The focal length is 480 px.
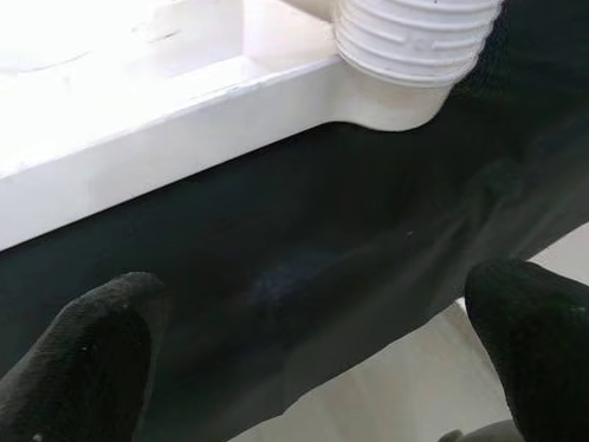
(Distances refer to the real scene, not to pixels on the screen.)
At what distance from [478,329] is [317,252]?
10.0cm

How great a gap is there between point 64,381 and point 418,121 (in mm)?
194

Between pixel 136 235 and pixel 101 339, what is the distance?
0.113 meters

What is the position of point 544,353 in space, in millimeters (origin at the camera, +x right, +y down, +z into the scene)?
(39, 21, 76)

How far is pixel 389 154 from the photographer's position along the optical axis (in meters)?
0.220

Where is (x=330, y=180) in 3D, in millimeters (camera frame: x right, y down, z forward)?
(15, -17, 208)

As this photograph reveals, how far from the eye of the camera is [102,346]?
0.070 meters

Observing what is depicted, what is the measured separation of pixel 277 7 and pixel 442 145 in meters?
0.098

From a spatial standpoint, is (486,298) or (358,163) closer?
(486,298)

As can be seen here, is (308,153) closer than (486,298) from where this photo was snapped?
No

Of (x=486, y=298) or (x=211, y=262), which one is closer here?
(x=486, y=298)

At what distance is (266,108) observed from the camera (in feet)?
0.623

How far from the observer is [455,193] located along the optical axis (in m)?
0.217

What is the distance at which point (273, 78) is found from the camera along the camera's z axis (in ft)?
0.587

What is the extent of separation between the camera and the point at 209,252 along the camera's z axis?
182 mm

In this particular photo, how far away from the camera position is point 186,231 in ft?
0.604

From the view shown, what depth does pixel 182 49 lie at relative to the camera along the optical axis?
0.215 metres
